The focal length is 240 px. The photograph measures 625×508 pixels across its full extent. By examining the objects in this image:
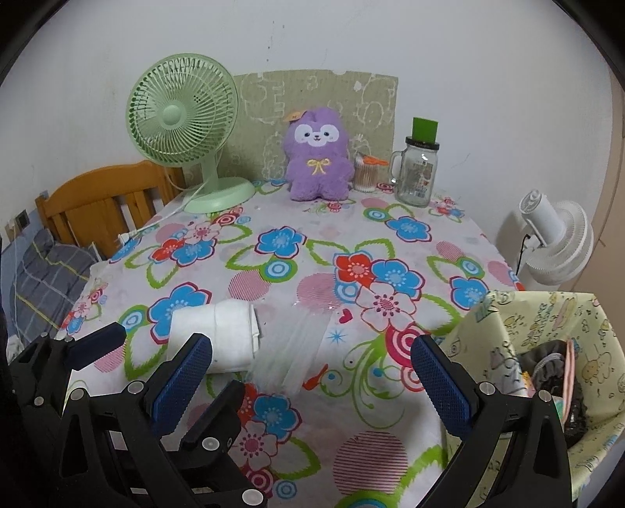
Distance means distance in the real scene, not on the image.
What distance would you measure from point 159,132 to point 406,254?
45.3 cm

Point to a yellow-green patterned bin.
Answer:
(545, 319)

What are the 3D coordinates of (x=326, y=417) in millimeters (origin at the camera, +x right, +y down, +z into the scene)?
(13, 121, 167)

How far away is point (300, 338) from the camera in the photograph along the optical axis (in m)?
0.23

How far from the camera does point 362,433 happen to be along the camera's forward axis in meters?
0.15

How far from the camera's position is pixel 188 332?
200 millimetres

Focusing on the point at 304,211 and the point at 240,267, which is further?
the point at 304,211

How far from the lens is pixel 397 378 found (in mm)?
191

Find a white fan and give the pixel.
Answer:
(555, 243)

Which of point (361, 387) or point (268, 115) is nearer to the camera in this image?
point (361, 387)

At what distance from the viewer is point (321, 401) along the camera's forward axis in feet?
0.59

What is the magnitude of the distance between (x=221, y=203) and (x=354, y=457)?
1.549 ft

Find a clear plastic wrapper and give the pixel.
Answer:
(293,351)

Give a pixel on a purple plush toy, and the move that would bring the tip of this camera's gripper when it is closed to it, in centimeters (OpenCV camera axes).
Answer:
(316, 155), offset (1.0, -25.7, 30.9)

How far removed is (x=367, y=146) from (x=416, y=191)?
18.3 cm

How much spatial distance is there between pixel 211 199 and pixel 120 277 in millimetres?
243

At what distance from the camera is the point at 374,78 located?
0.42 m

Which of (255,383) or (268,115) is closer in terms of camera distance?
(255,383)

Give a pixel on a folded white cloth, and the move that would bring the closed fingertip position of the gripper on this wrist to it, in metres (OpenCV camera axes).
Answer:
[223,336], offset (-0.079, 0.025, 0.071)

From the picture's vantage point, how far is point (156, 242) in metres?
0.37

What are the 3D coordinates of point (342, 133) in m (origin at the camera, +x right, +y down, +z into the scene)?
(0.069, -0.286, 0.454)

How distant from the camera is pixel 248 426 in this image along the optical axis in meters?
0.16
